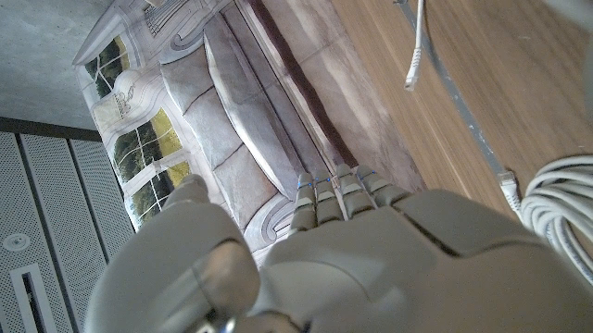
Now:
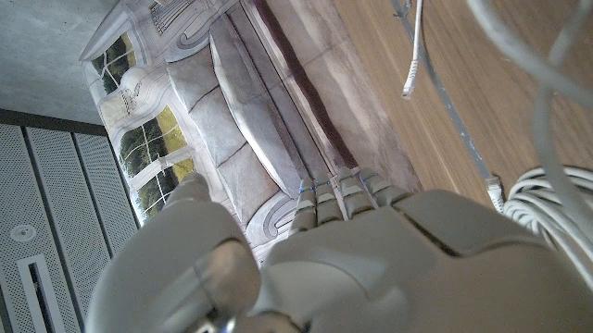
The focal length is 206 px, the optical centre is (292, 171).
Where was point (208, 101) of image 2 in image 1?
[203, 102]
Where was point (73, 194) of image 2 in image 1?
[69, 201]
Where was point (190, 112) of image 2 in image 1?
[184, 114]
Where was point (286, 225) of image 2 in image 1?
[285, 228]
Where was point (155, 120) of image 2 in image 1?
[149, 123]
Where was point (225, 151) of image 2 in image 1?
[221, 153]
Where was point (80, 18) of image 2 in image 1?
[72, 22]
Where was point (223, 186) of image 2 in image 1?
[220, 189]
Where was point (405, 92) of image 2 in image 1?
[407, 82]
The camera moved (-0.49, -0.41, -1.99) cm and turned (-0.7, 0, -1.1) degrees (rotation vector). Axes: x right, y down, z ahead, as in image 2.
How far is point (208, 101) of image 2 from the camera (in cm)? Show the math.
In image 1: (203, 102)
Lens distortion: small
With the camera's turn undone = (203, 102) rotated by (0.7, 0, 1.1) degrees = (204, 97)
Parallax in x = 204 − 208 = -4 px, too small to triangulate
Estimated depth ≈ 62.8 cm
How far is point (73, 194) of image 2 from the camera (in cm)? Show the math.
In image 1: (69, 201)
Lens distortion: small
With the camera's turn undone = (69, 201) rotated by (0.7, 0, 1.1) degrees = (69, 194)
Parallax in x = 69 − 73 = -4 px, too small to triangulate
Estimated depth ≈ 113.5 cm
